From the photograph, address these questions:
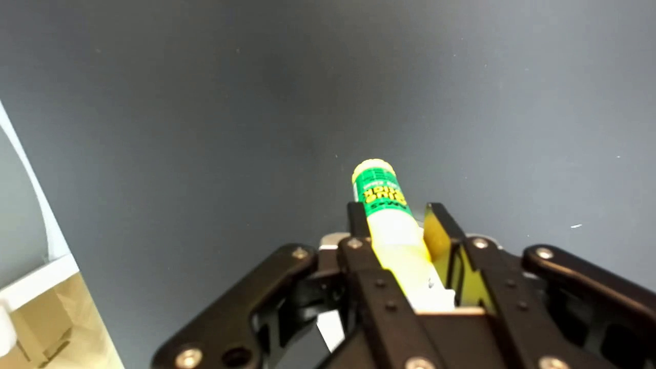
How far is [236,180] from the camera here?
0.383 m

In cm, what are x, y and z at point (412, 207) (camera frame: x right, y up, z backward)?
(8.4, -2.1, -38.1)

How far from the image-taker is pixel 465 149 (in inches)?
14.18

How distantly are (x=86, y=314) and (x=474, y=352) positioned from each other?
157.5cm

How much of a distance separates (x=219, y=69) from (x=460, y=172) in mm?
251

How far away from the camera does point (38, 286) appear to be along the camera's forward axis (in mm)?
644

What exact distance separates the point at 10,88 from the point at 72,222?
14.5 centimetres

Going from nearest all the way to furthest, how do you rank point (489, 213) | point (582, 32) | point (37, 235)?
1. point (582, 32)
2. point (489, 213)
3. point (37, 235)

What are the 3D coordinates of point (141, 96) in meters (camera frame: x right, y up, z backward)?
(-0.183, 0.087, -0.364)

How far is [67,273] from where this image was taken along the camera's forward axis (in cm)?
69.4

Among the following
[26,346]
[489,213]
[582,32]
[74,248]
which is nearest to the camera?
[582,32]

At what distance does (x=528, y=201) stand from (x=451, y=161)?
0.088 metres

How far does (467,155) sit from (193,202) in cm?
28.1

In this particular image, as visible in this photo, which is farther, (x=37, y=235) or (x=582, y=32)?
(x=37, y=235)

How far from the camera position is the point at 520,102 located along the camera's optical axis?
344 mm

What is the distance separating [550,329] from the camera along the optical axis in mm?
80

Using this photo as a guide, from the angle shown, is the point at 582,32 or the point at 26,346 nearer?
the point at 582,32

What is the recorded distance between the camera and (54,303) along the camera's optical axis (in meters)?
1.274

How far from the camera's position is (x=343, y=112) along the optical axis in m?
0.358

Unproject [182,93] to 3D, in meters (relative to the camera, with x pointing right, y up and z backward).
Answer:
(-0.141, 0.090, -0.361)

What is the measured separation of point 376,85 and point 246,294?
28.5cm

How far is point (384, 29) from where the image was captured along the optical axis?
1.093 feet
